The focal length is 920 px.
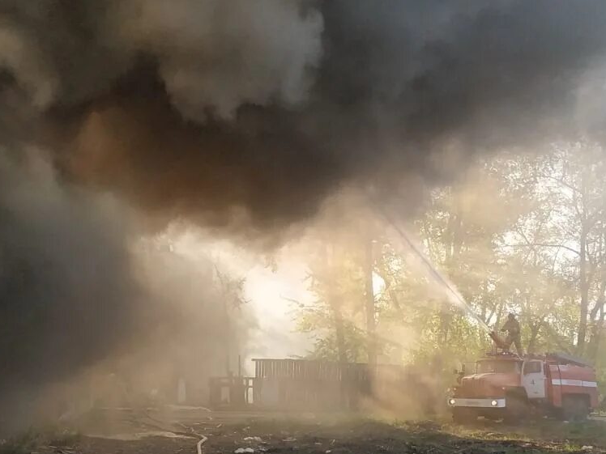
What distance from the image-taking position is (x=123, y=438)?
14.8 m

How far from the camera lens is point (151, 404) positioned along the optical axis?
22.3m

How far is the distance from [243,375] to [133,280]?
17770 mm

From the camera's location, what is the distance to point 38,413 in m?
13.5

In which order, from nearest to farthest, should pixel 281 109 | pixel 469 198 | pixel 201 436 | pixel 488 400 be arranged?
pixel 281 109 < pixel 201 436 < pixel 488 400 < pixel 469 198

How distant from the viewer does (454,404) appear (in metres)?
22.2

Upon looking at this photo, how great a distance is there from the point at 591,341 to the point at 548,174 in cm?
862

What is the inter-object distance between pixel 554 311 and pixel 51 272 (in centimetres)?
2774

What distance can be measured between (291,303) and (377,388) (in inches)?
304

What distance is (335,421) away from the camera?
21.1 metres

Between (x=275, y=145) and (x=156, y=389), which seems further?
(x=156, y=389)

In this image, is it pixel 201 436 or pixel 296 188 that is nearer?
pixel 296 188

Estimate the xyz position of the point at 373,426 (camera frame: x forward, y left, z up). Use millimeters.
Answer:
(18940, -1450, -4145)

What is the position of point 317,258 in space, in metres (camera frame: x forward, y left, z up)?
(26.37, -0.40, -0.92)

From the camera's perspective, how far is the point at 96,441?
13.9m

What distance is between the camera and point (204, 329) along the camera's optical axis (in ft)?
56.4

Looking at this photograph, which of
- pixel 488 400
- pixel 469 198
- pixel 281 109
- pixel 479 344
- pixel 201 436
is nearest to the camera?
pixel 281 109

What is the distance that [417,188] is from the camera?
41.9ft

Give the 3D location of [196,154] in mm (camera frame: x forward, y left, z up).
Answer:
(11757, 1352, 903)

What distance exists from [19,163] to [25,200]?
44 centimetres

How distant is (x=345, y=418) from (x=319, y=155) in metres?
12.3

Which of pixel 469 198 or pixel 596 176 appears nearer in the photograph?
pixel 469 198

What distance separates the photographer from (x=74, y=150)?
11.9m
